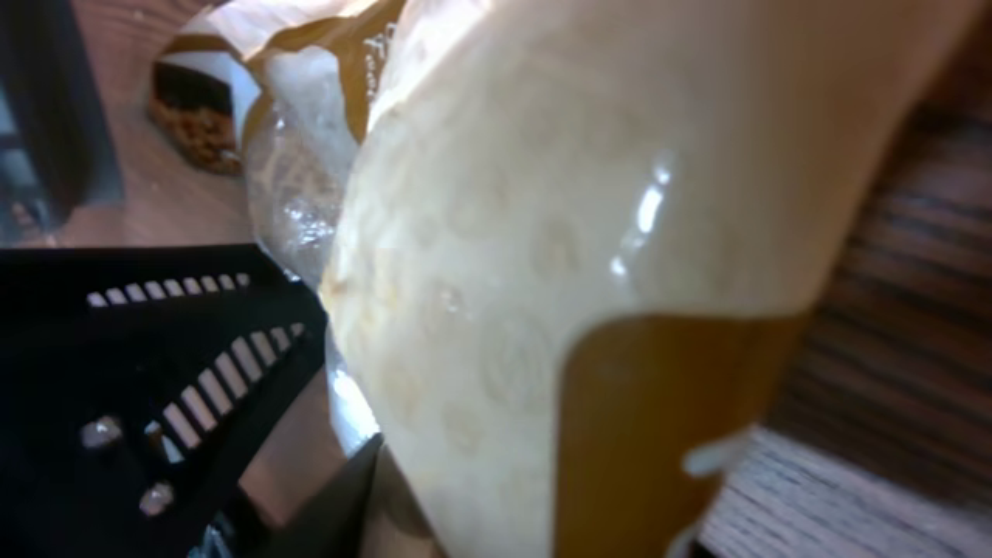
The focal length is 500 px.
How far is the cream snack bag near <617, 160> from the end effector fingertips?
Distance is 6.2 cm.

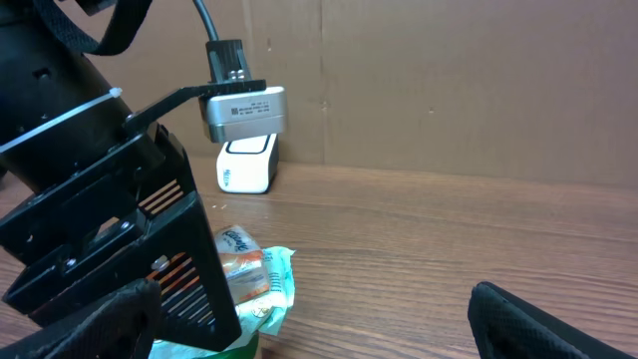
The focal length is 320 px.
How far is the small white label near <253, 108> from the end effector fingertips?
Distance is 9.7 cm.

